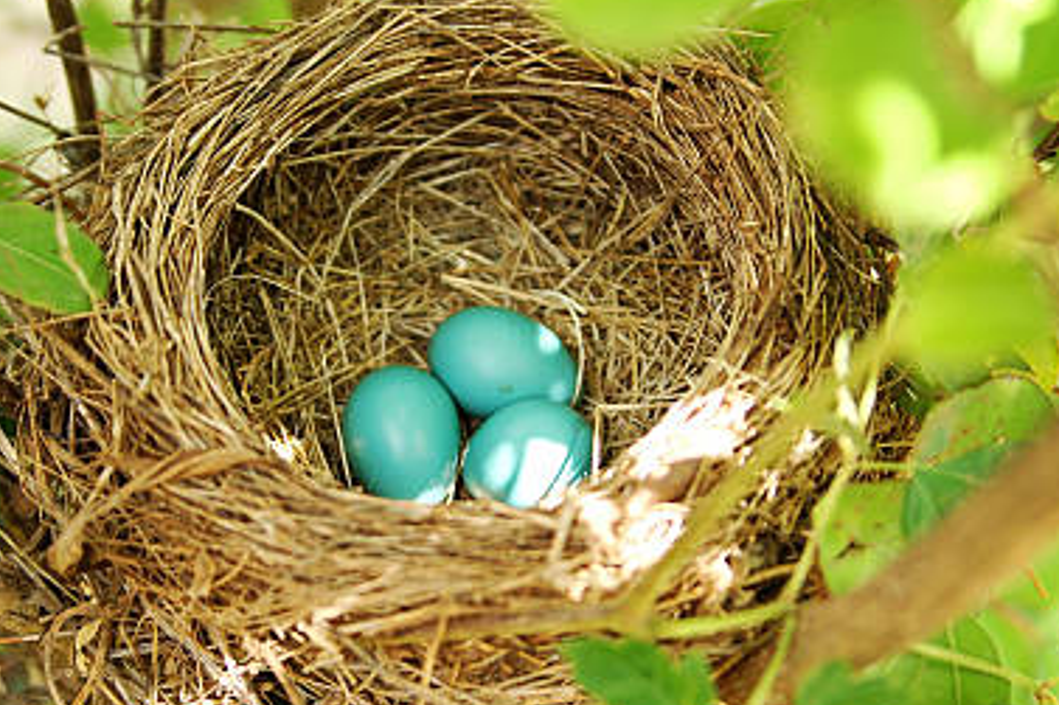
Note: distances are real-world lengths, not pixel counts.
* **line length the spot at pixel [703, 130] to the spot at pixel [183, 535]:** 4.8 in
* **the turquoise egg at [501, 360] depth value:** 13.8 in
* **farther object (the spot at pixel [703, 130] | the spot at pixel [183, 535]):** the spot at pixel [703, 130]
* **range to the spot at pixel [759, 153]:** 11.7 in
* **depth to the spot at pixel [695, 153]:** 12.4 in
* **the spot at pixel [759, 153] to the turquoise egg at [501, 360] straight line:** 3.1 in
